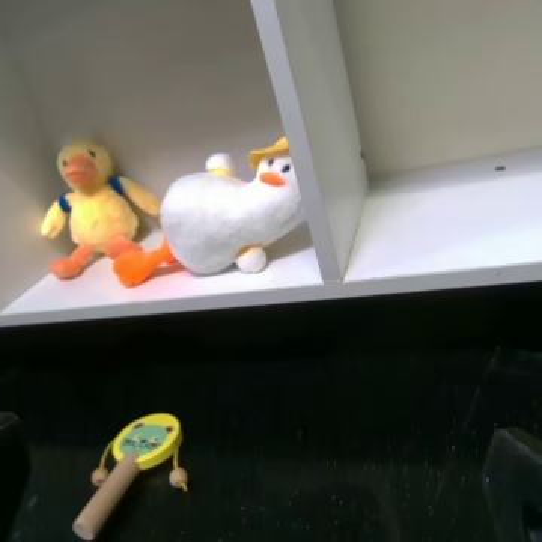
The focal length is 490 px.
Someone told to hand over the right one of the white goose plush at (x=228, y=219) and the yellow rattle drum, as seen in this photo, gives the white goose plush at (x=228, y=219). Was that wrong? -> no
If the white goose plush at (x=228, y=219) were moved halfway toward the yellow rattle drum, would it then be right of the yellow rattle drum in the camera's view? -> yes
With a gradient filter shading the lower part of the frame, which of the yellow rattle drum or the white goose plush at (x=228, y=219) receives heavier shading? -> the yellow rattle drum
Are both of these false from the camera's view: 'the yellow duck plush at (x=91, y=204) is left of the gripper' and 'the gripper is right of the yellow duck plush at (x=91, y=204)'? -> no
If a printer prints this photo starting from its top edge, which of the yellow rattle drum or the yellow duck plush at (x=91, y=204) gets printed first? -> the yellow duck plush
